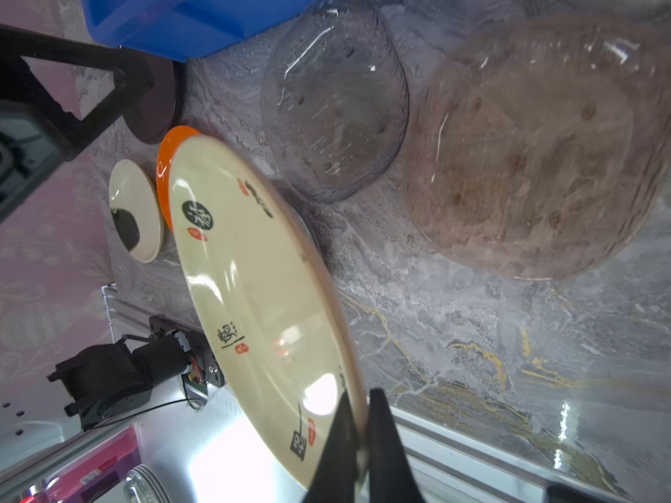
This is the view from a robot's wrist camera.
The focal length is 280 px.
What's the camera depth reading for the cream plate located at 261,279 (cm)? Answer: 14.4
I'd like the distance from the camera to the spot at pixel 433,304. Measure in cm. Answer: 23.9
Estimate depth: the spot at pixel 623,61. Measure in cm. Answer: 14.4
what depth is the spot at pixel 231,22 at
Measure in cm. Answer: 26.6
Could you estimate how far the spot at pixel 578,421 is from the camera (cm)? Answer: 19.4
